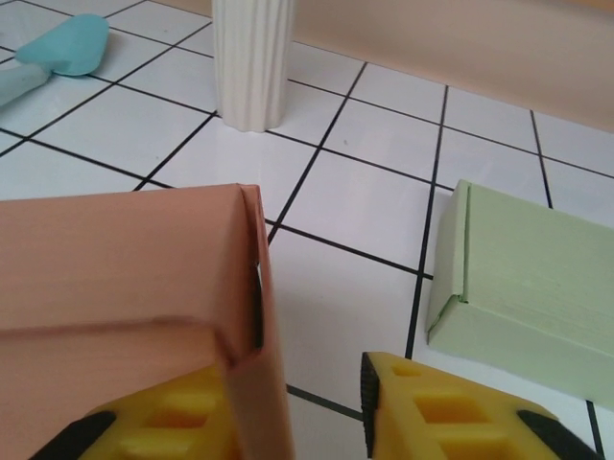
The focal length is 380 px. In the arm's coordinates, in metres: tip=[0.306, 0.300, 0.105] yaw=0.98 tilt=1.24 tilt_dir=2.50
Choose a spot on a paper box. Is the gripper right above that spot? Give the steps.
Paper box: at (521, 306)
Where the gripper would land: below the picture
Offset right in the picture ≈ 0.113 m
Offset up in the picture ≈ 0.065 m
Picture right, in the arm's axes = (cos(yaw), sin(yaw)) = (cos(0.98), sin(0.98)) = (0.557, 0.830)
Picture up, in the arm's axes = (-sin(yaw), cos(yaw)) = (-0.830, 0.557)
Move = offset right · picture right + offset up · picture up = 0.113 · (0.557, 0.830) + 0.065 · (-0.830, 0.557) = (0.009, 0.130) m
Goal = tip + move = (0.306, 0.300) + (0.009, 0.130) = (0.315, 0.430) m
Distance to move = √(0.009² + 0.130²) = 0.130 m
Lined up (within 0.02 m)? 0.130 ≥ 0.02, so no
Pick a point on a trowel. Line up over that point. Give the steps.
Trowel: at (71, 50)
Where the gripper would land: below the picture
Offset right in the picture ≈ -0.212 m
Offset up in the picture ≈ 0.323 m
Picture right, in the arm's axes = (cos(yaw), sin(yaw)) = (cos(0.98), sin(0.98)) = (0.557, 0.830)
Picture up, in the arm's axes = (-sin(yaw), cos(yaw)) = (-0.830, 0.557)
Move = offset right · picture right + offset up · picture up = -0.212 · (0.557, 0.830) + 0.323 · (-0.830, 0.557) = (-0.386, 0.004) m
Goal = tip + move = (0.306, 0.300) + (-0.386, 0.004) = (-0.080, 0.304) m
Distance to move = √((-0.386)² + 0.004²) = 0.386 m
Lined up before the move (within 0.02 m)? 0.386 ≥ 0.02, so no
